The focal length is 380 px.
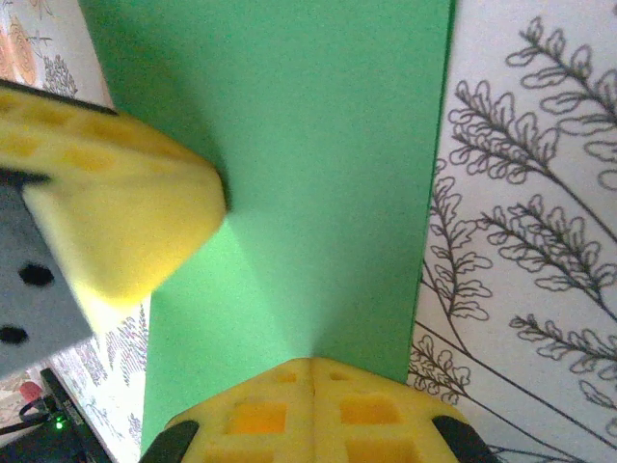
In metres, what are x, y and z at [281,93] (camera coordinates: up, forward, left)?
(0.027, 0.073, 0.006)

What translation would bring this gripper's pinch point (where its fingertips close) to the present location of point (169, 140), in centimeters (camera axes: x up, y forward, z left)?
(6.0, 0.9, 4.0)

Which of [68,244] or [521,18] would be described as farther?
[68,244]

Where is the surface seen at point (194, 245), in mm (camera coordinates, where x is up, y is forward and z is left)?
(-3, 90, 28)

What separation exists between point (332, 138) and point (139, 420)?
0.24 meters

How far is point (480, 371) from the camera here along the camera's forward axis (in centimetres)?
6.3

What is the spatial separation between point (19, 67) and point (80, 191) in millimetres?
165

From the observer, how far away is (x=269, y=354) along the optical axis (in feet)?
0.34

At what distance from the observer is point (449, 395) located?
0.07m

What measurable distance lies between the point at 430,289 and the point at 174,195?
5.6cm

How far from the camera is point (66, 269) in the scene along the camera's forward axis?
7.0 centimetres

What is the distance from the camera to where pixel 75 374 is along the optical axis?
13.61 inches

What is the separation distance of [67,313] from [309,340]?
2.05 inches

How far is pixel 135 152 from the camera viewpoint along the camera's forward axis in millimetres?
83

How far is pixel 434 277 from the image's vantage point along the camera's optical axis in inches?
2.49

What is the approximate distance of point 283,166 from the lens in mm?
79

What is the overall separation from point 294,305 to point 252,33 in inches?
2.34

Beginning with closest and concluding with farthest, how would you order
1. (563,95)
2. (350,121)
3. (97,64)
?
1. (563,95)
2. (350,121)
3. (97,64)

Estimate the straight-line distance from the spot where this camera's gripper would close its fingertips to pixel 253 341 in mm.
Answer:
23

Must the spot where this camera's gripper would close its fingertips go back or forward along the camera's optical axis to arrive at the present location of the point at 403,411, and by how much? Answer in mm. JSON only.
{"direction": "back", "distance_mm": 28}

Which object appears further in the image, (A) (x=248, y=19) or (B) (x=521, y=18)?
(A) (x=248, y=19)

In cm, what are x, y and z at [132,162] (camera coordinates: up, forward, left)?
(1.5, 7.9, 3.8)

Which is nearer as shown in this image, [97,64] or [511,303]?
[511,303]

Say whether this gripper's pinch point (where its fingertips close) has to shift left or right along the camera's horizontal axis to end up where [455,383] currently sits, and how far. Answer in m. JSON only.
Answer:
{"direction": "right", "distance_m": 0.025}

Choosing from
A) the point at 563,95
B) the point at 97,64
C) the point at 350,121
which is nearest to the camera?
the point at 563,95

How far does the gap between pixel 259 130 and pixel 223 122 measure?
0.01 m

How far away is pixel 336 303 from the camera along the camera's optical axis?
0.08 m
